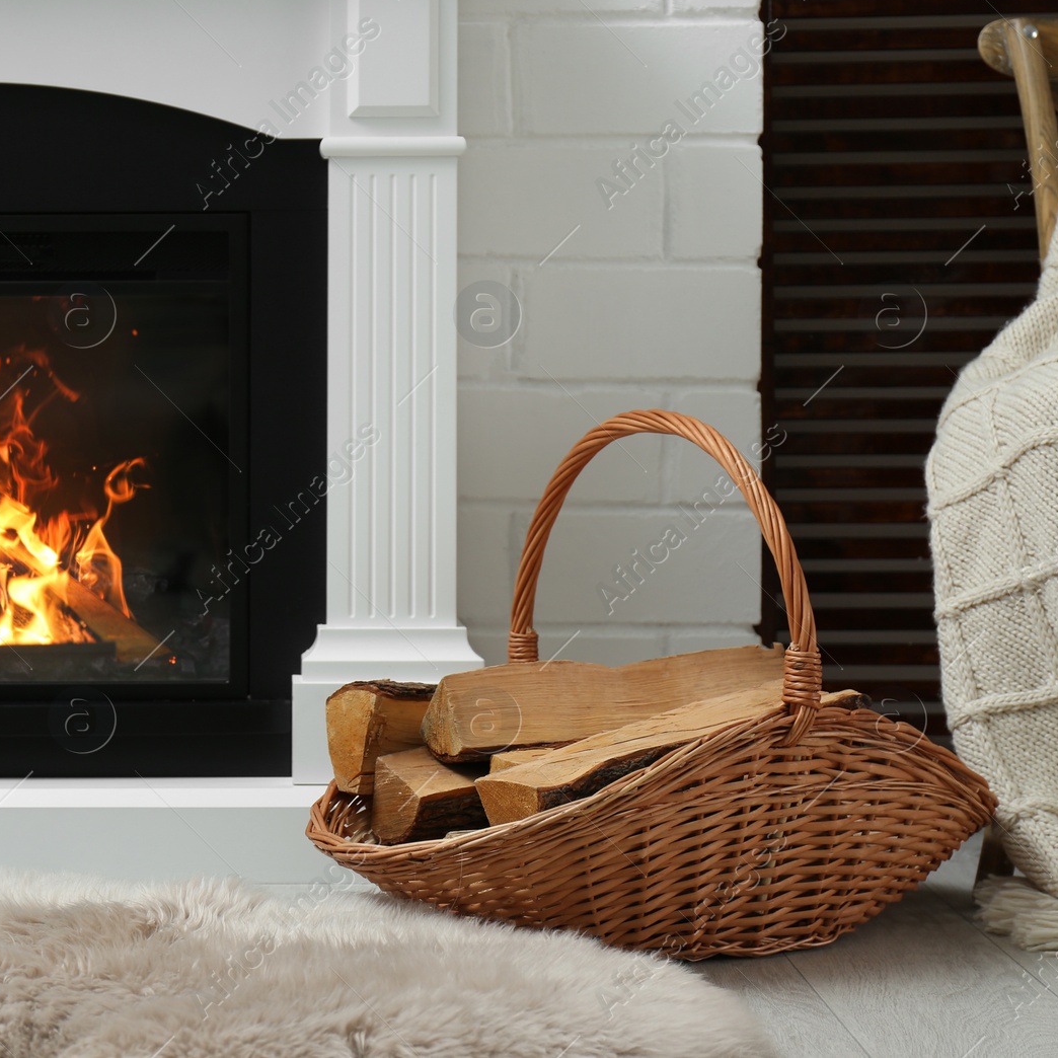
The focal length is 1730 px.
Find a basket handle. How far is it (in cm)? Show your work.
Pixel: (755, 501)
Edges: (554, 474), (817, 644)
Size in pixels = sqrt((817 - 554)^2 + (644 - 474)^2) = 313 px
Real size ≈ 24.6 cm
Depth = focal length * real size / size in pixels = 1730 * 24.6 / 313 = 136.0 cm
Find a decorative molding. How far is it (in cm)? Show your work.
Pixel: (389, 441)
Edges: (321, 781), (389, 139)
Size in pixels = sqrt((389 - 321)^2 + (781 - 139)^2) = 646 px
Real size ≈ 63.9 cm
Depth = focal length * real size / size in pixels = 1730 * 63.9 / 646 = 171.1 cm
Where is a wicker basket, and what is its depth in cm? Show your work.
Pixel: (702, 801)
Edges: (313, 839), (970, 771)
Size in pixels = sqrt((970 - 313)^2 + (839 - 771)^2) = 661 px
Real size ≈ 51.2 cm
Depth = focal length * real size / size in pixels = 1730 * 51.2 / 661 = 134.0 cm
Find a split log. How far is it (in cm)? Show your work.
Pixel: (622, 752)
Edges: (483, 804), (849, 690)
Size in pixels = sqrt((849 - 483)^2 + (804 - 690)^2) = 383 px
Real size ≈ 29.7 cm
Depth = focal length * real size / size in pixels = 1730 * 29.7 / 383 = 134.2 cm
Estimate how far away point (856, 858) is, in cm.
138.3
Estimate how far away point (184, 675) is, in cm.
176.2
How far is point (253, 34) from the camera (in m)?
1.725
